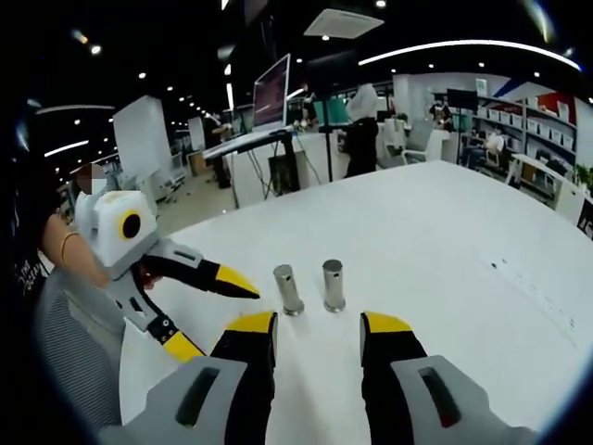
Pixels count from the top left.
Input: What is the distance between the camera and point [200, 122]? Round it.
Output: 389 cm.
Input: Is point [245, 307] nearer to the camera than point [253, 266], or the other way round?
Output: Point [245, 307].
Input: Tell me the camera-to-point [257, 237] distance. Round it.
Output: 37 cm.
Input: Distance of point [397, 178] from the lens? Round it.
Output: 56 cm.
